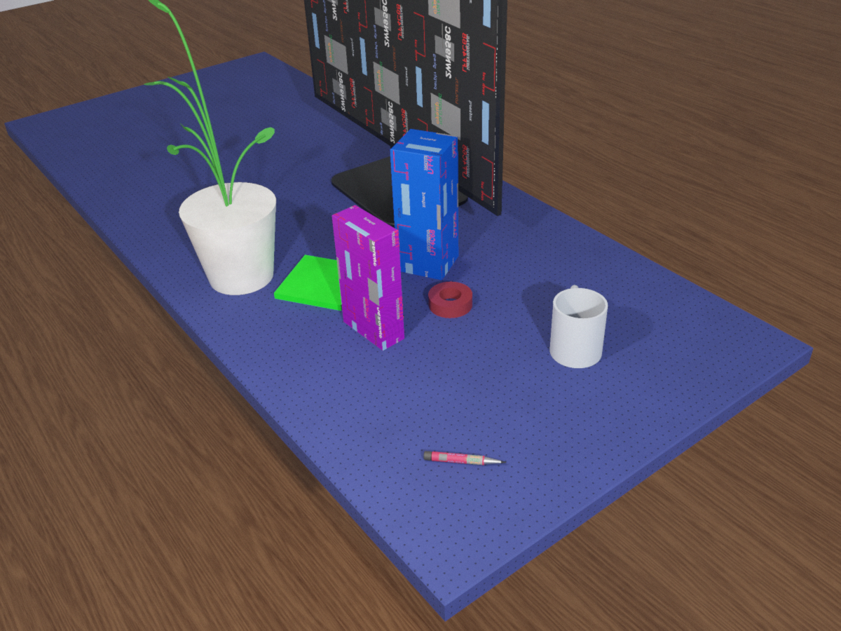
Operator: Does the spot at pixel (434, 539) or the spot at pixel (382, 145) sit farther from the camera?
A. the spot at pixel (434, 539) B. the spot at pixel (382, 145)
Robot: B
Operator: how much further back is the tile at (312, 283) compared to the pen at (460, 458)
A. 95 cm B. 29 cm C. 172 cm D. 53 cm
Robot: B
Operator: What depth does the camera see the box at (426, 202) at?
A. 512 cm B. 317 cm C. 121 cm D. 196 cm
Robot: C
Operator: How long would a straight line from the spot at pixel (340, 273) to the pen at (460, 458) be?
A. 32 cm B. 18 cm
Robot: A
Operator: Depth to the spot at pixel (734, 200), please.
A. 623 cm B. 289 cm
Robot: B
